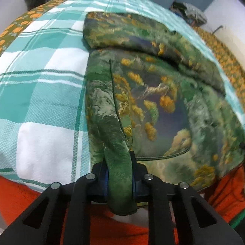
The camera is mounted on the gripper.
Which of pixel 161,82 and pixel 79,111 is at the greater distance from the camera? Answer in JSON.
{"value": "pixel 161,82"}
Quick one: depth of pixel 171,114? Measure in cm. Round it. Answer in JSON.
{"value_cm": 16}
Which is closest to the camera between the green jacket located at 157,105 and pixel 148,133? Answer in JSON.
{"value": "pixel 148,133"}
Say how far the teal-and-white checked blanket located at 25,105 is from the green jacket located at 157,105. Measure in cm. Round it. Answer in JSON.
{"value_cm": 19}
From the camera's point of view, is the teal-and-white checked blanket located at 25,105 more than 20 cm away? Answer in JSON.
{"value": false}
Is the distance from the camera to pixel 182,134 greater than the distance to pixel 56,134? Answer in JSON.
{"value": true}
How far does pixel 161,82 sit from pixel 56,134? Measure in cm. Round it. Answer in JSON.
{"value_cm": 18}
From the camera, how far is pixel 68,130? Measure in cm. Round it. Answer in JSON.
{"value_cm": 13}
